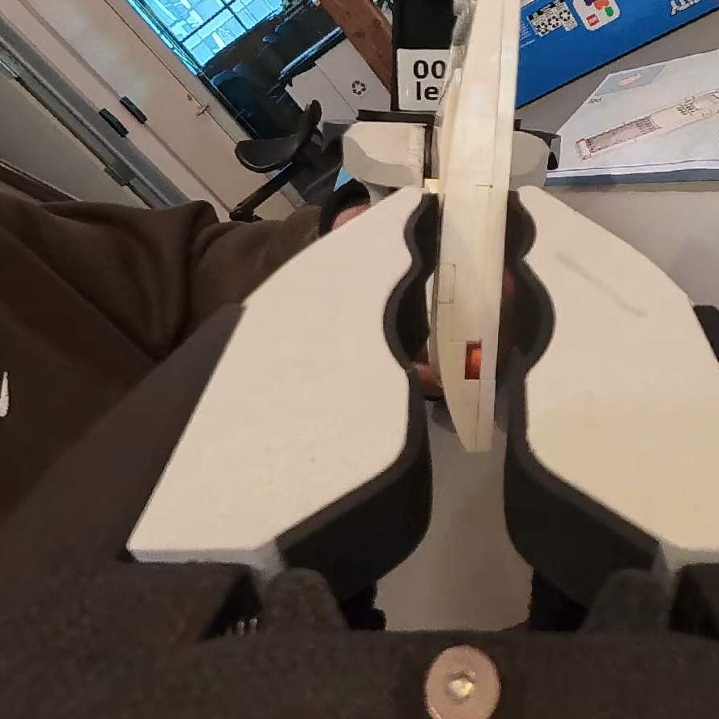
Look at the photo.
Prompt: Is it the point at (x=384, y=285) or the point at (x=149, y=316) that's closer to the camera?
Response: The point at (x=384, y=285)

Prompt: Report the point-to-point distance between the point at (x=149, y=316) and the point at (x=86, y=244).
Response: Roughly 2 inches

Prompt: Which one is farther, camera-wise: the point at (x=205, y=487) or the point at (x=613, y=143)?
Response: The point at (x=613, y=143)

Prompt: Could you estimate how far the point at (x=652, y=299) is from the camera?
Response: Roughly 4 inches

